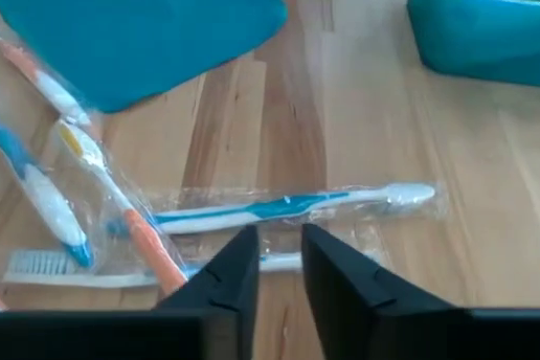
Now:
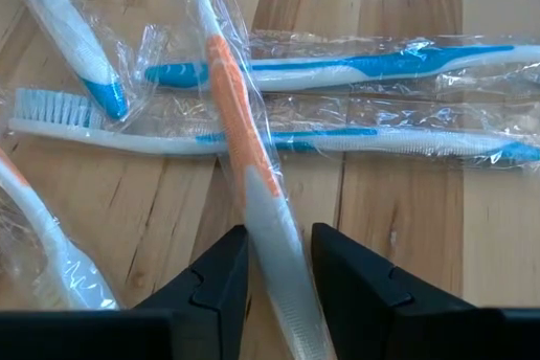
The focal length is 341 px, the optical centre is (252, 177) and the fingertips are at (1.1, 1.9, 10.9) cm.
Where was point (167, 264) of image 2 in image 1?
out of view
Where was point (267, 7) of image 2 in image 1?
[193, 164]
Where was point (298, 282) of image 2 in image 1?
out of view
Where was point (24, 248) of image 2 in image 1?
out of view
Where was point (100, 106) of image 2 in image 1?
[76, 261]
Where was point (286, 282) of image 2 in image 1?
out of view
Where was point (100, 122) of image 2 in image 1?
[74, 269]
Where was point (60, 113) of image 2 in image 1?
[44, 266]
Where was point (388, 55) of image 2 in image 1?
[272, 204]
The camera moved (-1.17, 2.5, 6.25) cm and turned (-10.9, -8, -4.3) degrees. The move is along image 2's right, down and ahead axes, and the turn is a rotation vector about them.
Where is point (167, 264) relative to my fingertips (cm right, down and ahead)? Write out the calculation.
Match in image 1: out of view, so can't triangulate
Depth by eye ≈ 10.8 cm
Right of the camera = (x - centre x) * depth / focal length = (167 - 252) * 10.8 / 341 = -2.7 cm
Down from the camera = (y - centre y) * depth / focal length = (264 - 177) * 10.8 / 341 = 2.8 cm
Offset = (right, down, depth) - fingertips = (-2.7, 2.8, 10.8) - (1.1, 1.9, 10.9) = (-3.8, 0.9, -0.1) cm
If I closed now, would that point be between the fingertips? maybe
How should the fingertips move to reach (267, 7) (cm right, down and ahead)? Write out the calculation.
Match in image 1: (193, 164)
Lens distortion: small
Corrected for the turn = (193, 164) rotated by (10.9, 8, 4.3) degrees = (244, 96)
Parallax in y = 96 - 7 = 89 px
Pixels from centre = 96 - 177 = -81 px
Depth = (focal length * move down - pixels from centre * move ahead) / parallax = (341 * 2.5 - (-81) * 6.25) / 89 = (852.5 - (-506.25)) / 89 = 1358.75 / 89 = 15.3 cm
Right of the camera = (x - centre x) * depth / focal length = (267 - 252) * 15.3 / 341 = 0.7 cm
Down from the camera = (y - centre y) * depth / focal length = (7 - 177) * 15.3 / 341 = -7.6 cm
Offset = (right, down, depth) - fingertips = (0.7, -7.6, 15.3) - (1.1, 1.9, 10.9) = (-0.4, -9.5, 4.4) cm
If I closed now, would that point be between the fingertips? no
